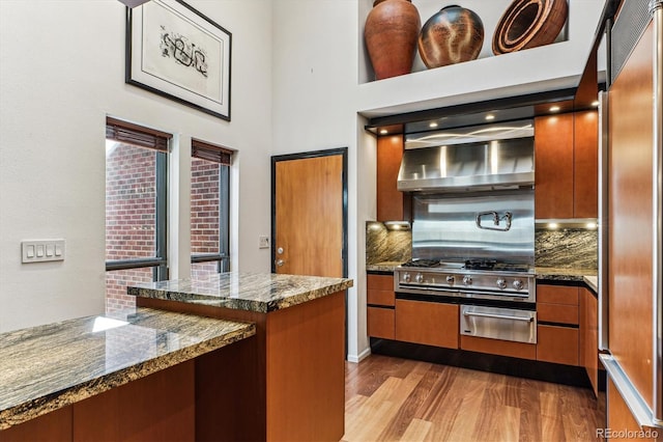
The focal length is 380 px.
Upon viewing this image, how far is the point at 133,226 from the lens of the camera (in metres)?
2.81

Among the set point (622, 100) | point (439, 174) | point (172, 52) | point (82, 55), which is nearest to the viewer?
point (622, 100)

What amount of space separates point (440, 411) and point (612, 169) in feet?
6.25

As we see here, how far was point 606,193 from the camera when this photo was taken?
1.48m

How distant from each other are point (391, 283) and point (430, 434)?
149cm

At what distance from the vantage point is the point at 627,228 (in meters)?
1.25

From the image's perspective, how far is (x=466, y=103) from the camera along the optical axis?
3328 millimetres

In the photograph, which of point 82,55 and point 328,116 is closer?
point 82,55

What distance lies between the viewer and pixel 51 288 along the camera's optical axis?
219 centimetres

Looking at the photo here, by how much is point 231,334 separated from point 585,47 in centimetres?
306

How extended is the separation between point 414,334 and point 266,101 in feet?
9.09

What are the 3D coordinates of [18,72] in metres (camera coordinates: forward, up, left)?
(2.05, 0.80, 1.69)

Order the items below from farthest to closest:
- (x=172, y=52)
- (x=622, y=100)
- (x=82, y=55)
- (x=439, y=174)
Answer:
(x=439, y=174)
(x=172, y=52)
(x=82, y=55)
(x=622, y=100)

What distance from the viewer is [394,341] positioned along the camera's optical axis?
3676 mm

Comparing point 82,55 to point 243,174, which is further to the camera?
point 243,174

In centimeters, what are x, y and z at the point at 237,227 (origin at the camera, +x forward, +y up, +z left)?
(361, -6, 89)

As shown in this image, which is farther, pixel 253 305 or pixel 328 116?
pixel 328 116

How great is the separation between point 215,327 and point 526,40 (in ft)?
10.3

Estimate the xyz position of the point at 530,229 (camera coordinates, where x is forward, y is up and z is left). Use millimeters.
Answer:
(3580, -83, -1879)

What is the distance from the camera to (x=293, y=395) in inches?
62.8

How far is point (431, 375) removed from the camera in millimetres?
3219

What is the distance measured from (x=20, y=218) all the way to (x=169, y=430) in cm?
144

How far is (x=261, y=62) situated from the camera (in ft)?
12.9
